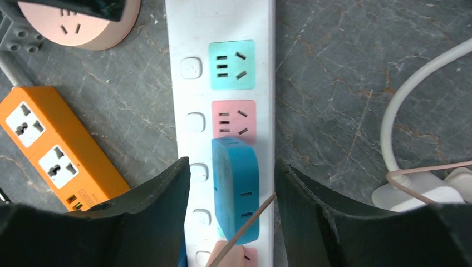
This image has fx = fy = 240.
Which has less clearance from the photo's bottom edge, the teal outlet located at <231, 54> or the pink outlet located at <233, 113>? the pink outlet
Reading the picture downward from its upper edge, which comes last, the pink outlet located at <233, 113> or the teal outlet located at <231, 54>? the pink outlet
